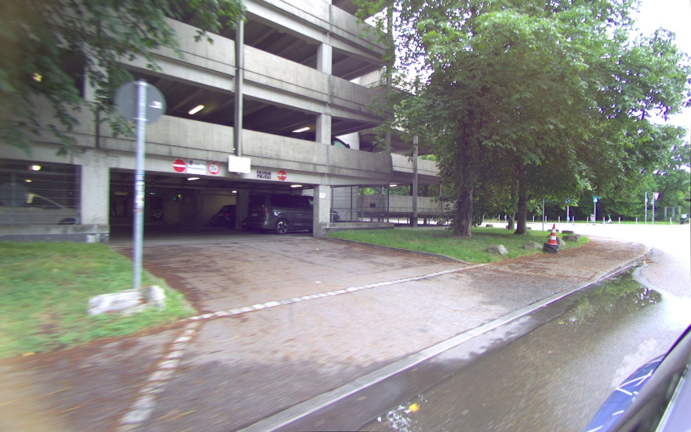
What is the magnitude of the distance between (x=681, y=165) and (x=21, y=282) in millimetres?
65446

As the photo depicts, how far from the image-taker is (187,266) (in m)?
7.58

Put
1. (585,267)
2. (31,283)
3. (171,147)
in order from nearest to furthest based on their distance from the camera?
(31,283) → (585,267) → (171,147)

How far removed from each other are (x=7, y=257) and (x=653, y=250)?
20.6 metres

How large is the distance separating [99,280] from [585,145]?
775 inches

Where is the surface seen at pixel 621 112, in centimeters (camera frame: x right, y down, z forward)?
(968, -332, 1235)

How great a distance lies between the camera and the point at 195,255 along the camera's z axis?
30.3 ft

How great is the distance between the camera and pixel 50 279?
17.7ft

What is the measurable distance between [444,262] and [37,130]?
34.9 ft

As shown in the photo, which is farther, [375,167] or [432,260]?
[375,167]

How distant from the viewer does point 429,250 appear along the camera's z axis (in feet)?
35.5

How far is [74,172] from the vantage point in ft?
31.7

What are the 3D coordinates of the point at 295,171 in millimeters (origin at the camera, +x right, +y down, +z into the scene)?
(-1767, -1519, 13954)

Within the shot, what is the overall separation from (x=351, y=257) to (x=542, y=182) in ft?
39.2

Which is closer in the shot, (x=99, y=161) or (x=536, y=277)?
(x=536, y=277)

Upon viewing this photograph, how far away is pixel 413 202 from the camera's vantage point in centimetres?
2670

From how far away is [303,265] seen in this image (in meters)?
8.35

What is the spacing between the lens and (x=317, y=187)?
48.7 ft

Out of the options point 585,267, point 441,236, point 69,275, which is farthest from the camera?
point 441,236

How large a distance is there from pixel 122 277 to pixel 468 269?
7.27 m

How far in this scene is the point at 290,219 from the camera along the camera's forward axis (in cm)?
1700

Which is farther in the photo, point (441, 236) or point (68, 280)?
point (441, 236)

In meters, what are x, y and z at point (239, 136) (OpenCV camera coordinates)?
(-3.43, -2.43, 12.06)
